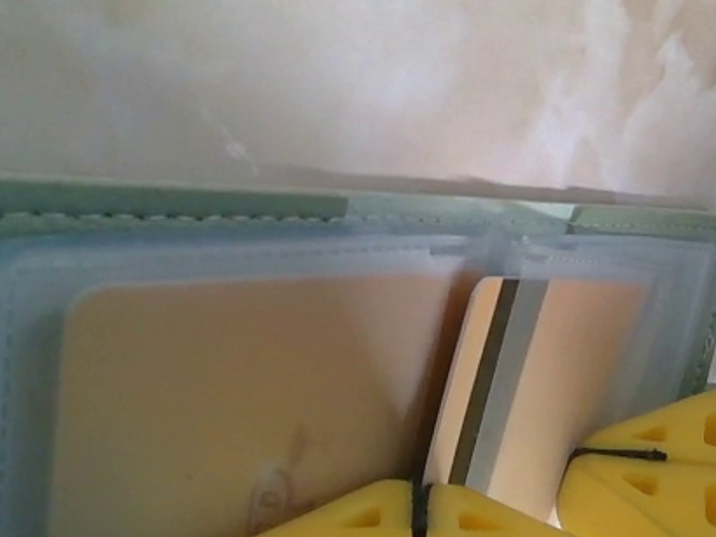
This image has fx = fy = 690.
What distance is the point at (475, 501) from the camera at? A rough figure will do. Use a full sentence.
Looking through the camera, the point at (475, 501) is about 8cm away.
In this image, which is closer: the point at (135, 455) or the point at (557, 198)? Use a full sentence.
When the point at (135, 455) and the point at (557, 198) are compared by distance to the camera, the closer is the point at (135, 455).
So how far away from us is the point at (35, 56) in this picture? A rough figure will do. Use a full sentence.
The point at (35, 56) is at a depth of 6cm.
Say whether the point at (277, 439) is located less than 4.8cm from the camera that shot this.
no
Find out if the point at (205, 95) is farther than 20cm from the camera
no
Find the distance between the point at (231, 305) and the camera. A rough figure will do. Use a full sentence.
The depth of the point at (231, 305) is 7cm.
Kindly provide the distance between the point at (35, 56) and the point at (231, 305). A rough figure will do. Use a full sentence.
The distance separating the point at (35, 56) and the point at (231, 305) is roughly 3cm.
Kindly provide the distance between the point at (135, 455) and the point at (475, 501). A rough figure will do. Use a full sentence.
The point at (135, 455) and the point at (475, 501) sit about 4cm from each other.
